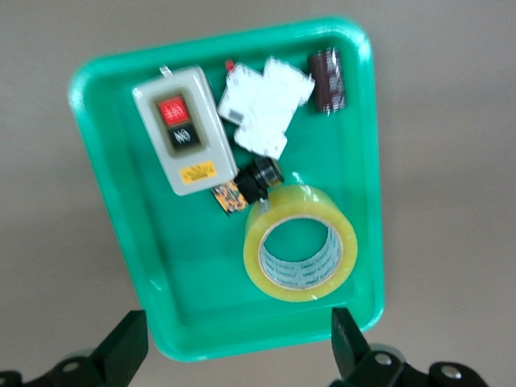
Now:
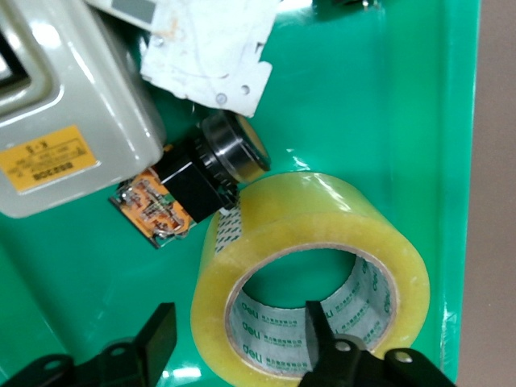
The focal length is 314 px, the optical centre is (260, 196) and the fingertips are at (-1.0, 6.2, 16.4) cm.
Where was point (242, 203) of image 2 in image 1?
[270, 197]
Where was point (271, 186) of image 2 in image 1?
[284, 190]
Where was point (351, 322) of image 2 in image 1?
[322, 266]
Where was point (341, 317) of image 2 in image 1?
[318, 264]
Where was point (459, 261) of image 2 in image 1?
[377, 233]
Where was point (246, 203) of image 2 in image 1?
[272, 197]
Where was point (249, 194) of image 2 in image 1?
[273, 193]
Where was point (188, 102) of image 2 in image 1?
[252, 152]
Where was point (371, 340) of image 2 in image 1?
[330, 271]
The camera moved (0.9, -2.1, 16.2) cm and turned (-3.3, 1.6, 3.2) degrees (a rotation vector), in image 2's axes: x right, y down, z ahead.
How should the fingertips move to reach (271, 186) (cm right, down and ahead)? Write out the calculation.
Match in image 1: (284, 190)
Lens distortion: small, but the shift is too small to rely on once the turn is undone
Estimated depth ≈ 15.2 cm
Right of the camera = (x − centre x) × depth ÷ focal length = (271 − 260) × 15.2 ÷ 314 = 0.5 cm
Down from the camera = (y − centre y) × depth ÷ focal length = (186 − 196) × 15.2 ÷ 314 = -0.5 cm
From the fingertips = (right, down, depth) − fingertips = (0.5, -0.5, 15.2) − (-1.0, 6.2, 16.4) = (1.5, -6.7, -1.2) cm
Would the fingertips close on that exact spot? no
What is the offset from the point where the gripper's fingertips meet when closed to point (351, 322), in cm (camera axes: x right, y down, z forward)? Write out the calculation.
Match in image 1: (322, 266)
Lens distortion: small
With the camera's turn undone = (322, 266) rotated by (3.3, -1.6, -3.2) degrees = (316, 244)
Shift in y = 244 − 322 = -78 px
Pixels from centre = 244 − 196 = 48 px
Depth = (focal length × move down − pixels from centre × move ahead) ÷ shift = (314 × (-2.1) − 48 × 16.2) ÷ (-78) = (-659.4 − 777.6) ÷ (-78) = -1437 ÷ (-78) = 18.4 cm
Right of the camera = (x − centre x) × depth ÷ focal length = (351 − 260) × 18.4 ÷ 314 = 5.3 cm
Down from the camera = (y − centre y) × depth ÷ focal length = (322 − 196) × 18.4 ÷ 314 = 7.4 cm
From the fingertips = (right, down, depth) − fingertips = (5.3, 7.4, 18.4) − (-1.0, 6.2, 16.4) = (6.3, 1.2, 2.0) cm
Would the fingertips close on that exact spot? no
